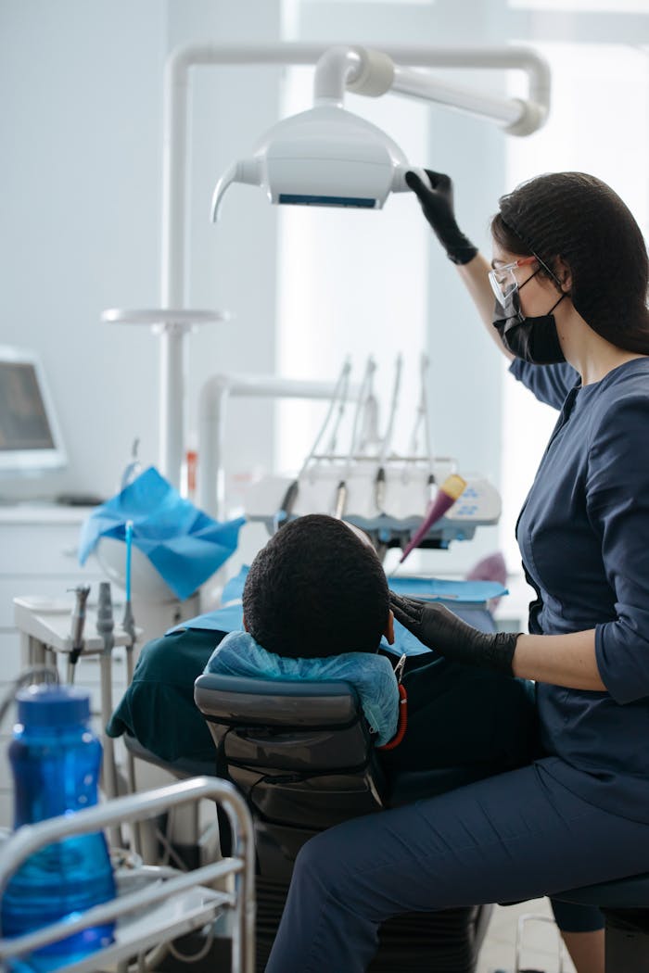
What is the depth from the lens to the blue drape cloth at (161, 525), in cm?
192.9
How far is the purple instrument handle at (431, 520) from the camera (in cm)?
162.8
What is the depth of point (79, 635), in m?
1.599
